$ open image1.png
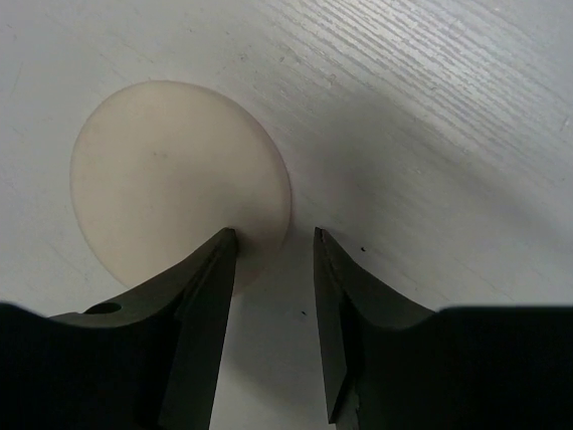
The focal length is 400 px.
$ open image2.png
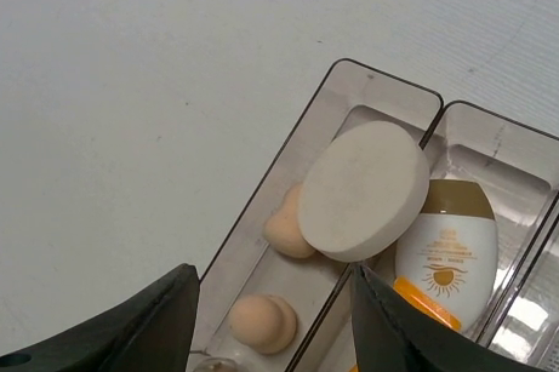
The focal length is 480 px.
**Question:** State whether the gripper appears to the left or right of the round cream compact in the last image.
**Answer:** left

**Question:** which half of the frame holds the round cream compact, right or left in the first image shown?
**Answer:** left

